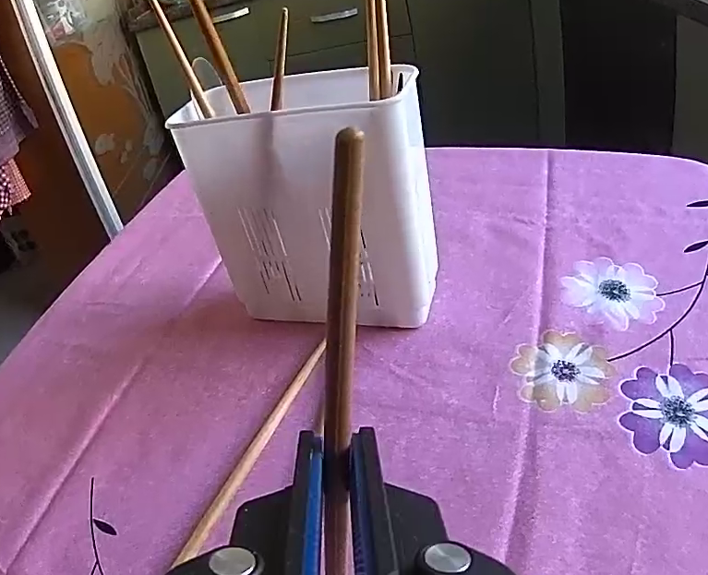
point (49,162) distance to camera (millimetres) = 1312
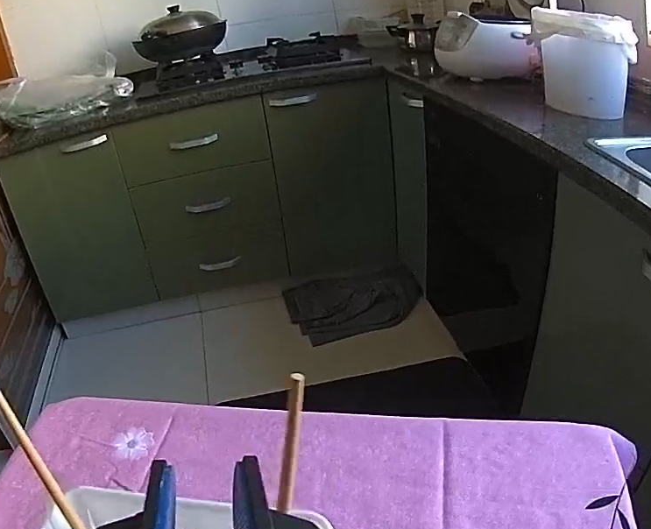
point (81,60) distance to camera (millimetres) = 1852
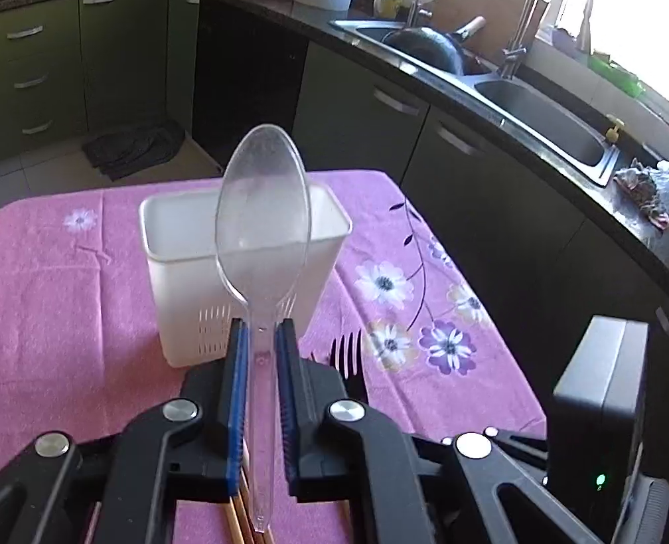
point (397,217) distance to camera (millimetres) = 581
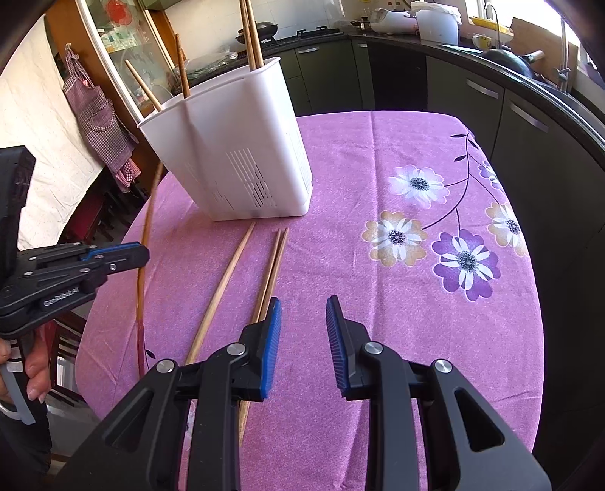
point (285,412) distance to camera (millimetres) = 145
